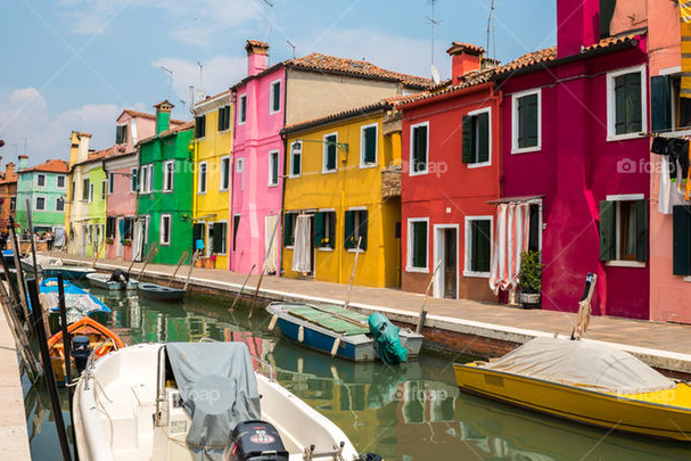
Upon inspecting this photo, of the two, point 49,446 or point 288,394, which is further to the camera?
point 49,446

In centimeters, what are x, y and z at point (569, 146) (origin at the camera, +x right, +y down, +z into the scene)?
(515, -193, 1569)

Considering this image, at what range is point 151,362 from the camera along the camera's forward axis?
901 centimetres

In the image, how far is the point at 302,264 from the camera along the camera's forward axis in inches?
1052

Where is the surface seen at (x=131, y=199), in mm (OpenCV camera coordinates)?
(-12836, -1903, 43323)

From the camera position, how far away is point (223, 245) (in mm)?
33560

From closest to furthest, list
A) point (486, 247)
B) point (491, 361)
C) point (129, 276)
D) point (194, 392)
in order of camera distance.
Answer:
point (194, 392), point (491, 361), point (486, 247), point (129, 276)

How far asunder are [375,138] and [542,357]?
1430 cm

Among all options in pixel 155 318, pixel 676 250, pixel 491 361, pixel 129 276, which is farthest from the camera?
pixel 129 276

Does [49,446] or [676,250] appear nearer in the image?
[49,446]

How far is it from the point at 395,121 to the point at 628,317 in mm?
10218

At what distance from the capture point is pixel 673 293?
13.6 m

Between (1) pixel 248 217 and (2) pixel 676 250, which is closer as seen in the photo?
(2) pixel 676 250

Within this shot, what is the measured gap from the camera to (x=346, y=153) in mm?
24463

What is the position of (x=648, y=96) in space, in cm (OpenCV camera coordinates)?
(635, -281, 1418)

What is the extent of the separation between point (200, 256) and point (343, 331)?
70.3 ft

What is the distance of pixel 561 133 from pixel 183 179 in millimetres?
25312

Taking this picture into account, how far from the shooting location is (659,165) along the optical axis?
1385 cm

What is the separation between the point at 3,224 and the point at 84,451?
62.8 m

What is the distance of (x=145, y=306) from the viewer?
24598 mm

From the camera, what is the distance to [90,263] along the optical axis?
41231mm

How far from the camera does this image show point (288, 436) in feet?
22.5

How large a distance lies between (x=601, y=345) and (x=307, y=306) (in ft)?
29.9
